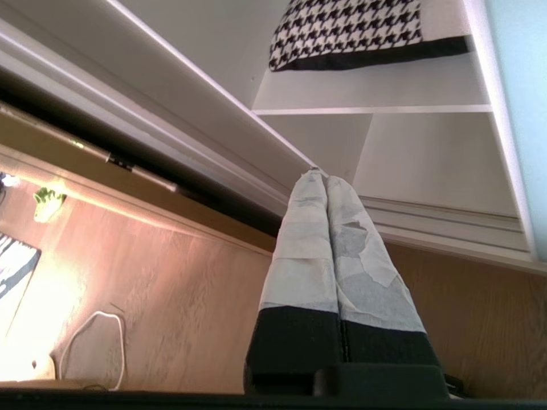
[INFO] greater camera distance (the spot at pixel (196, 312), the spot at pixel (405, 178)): spot at pixel (196, 312)
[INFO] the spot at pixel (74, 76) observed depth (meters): 0.52
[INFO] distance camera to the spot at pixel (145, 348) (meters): 1.49
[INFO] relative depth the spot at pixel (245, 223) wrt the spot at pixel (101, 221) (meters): -0.95
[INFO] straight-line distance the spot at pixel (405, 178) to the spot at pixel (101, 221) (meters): 1.63
